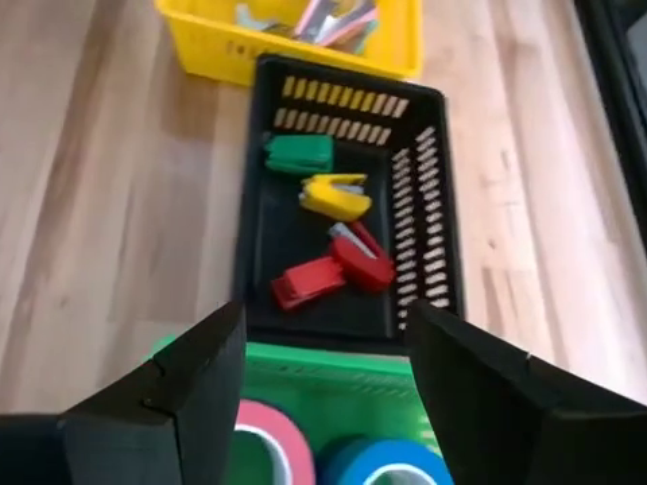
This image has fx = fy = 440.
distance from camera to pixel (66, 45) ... 0.261 metres.
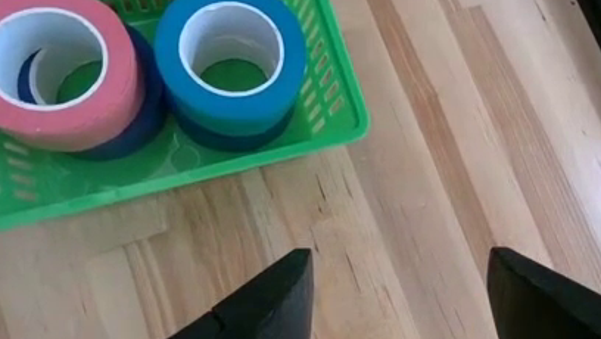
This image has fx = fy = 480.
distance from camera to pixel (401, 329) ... 0.230 metres.
